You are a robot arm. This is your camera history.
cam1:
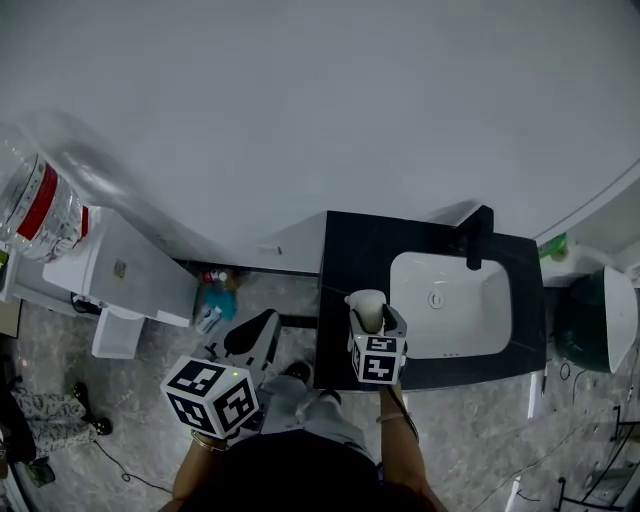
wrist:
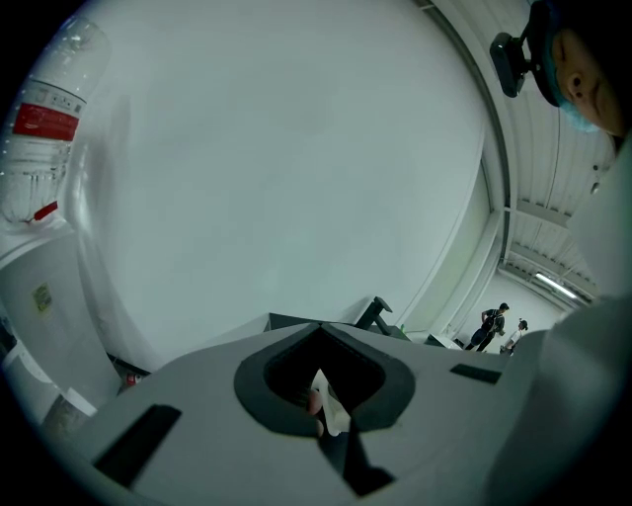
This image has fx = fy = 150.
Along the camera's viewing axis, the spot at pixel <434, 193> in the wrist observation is 53 centimetres out.
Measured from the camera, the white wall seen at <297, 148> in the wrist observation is 31 centimetres away.
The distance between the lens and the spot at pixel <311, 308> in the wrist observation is 52 centimetres.
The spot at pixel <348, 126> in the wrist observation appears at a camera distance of 33 centimetres.
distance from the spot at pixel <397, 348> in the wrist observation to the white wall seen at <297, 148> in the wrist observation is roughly 40 centimetres
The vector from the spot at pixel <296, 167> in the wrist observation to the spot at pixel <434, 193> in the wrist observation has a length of 60 centimetres.
